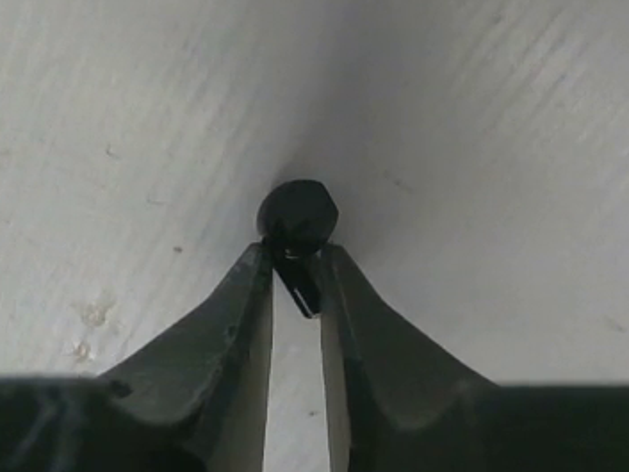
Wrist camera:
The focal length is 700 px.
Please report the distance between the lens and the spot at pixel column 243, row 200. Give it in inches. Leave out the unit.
5.8
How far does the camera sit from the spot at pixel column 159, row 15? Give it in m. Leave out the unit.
0.130
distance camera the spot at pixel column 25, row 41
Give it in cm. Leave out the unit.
13.4
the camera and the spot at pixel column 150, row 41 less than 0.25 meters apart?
Yes.
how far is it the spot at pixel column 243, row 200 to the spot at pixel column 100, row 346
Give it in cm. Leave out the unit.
5.5
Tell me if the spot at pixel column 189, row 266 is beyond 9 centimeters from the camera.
Yes.
